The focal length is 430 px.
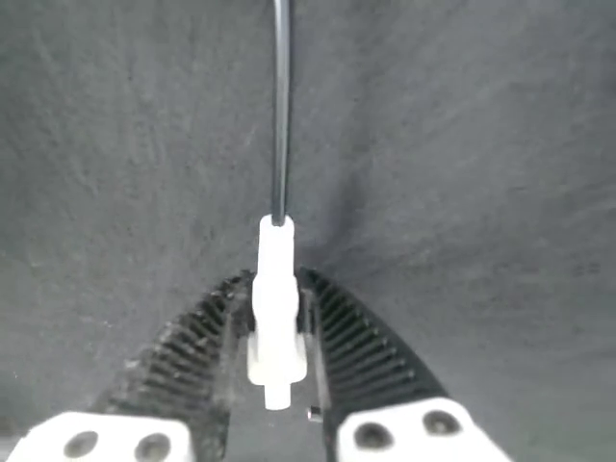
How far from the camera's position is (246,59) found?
4.58 inches

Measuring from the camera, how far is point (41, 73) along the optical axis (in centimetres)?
12.3

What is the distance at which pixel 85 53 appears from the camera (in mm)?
119

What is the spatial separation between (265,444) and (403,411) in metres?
0.137

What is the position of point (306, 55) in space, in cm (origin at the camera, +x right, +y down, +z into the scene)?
(-0.2, -4.6, 11.5)

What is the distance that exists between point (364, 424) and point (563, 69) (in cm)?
10.0

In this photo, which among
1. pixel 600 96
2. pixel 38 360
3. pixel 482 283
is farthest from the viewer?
pixel 38 360

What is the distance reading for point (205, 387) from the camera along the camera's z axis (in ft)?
0.289

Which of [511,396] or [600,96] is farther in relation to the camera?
[511,396]

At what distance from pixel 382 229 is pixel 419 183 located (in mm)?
19

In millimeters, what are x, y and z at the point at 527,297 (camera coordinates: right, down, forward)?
(73, 23, 150)

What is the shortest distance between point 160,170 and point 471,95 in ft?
0.310

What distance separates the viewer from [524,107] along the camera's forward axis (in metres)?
0.118

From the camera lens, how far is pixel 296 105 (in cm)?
12.2

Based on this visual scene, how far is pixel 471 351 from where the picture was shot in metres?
0.163

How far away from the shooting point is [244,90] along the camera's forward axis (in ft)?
0.398

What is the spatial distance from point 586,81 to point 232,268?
119 millimetres

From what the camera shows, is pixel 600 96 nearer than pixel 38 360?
Yes

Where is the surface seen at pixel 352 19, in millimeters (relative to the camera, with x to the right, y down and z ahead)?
(9, -53, 110)

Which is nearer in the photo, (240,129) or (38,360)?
(240,129)

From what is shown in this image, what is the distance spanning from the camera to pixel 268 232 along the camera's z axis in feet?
0.399

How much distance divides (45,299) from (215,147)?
9.7 centimetres

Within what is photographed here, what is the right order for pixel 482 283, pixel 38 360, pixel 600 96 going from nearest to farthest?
pixel 600 96 < pixel 482 283 < pixel 38 360
